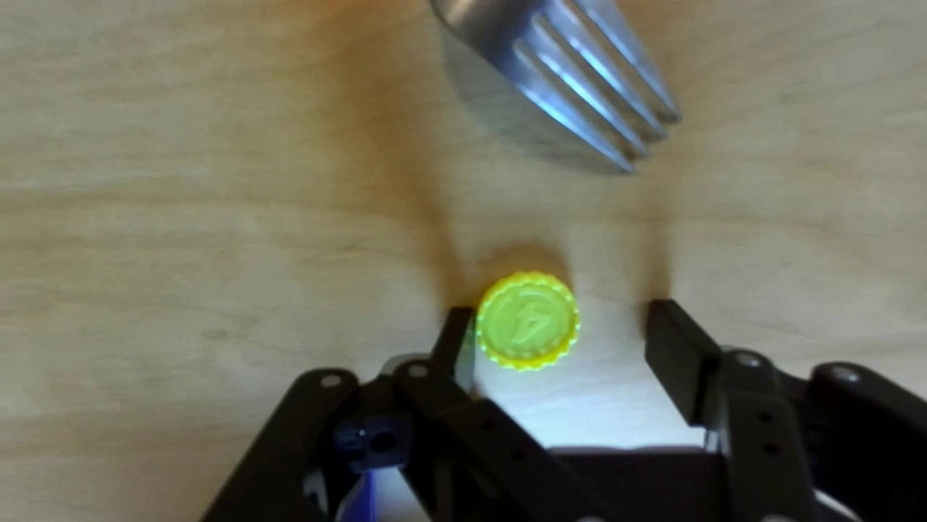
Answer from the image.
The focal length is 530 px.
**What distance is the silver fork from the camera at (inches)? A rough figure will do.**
~5 inches

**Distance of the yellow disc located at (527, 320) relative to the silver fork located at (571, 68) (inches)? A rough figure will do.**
~3 inches

